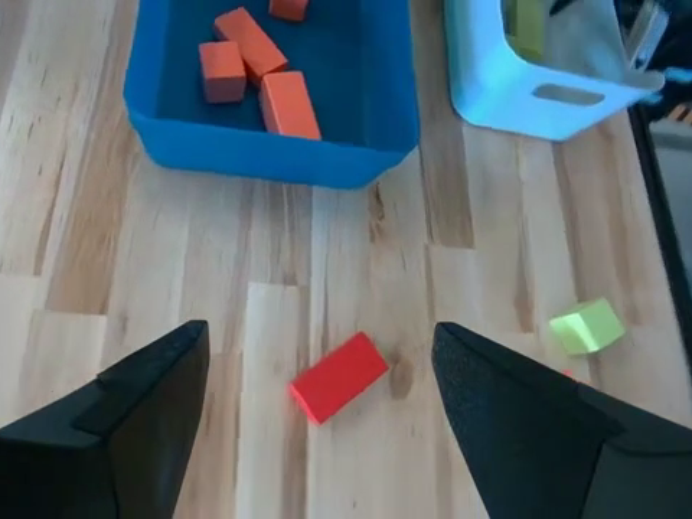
Prompt: If the wrist camera were remounted upside down, on which side of the gripper would the orange block located at column 237, row 28 show up in its photos, right or left?
Response: Right

Prompt: Suppose the yellow-green block located at column 587, row 329 is centered in the frame; which way should the camera turn to center the orange block located at column 237, row 28 instead, right or left?
Response: Left

Prompt: If the image is turned a quarter turn clockwise, does the orange cube located at column 221, row 58 end up lower or higher than the yellow-green block located at column 587, row 329?
Response: Higher

Prompt: Nudging the orange cube located at column 221, row 58 so it sits further from the image's vertical centre line means moving it which way, left or right?
Response: Left

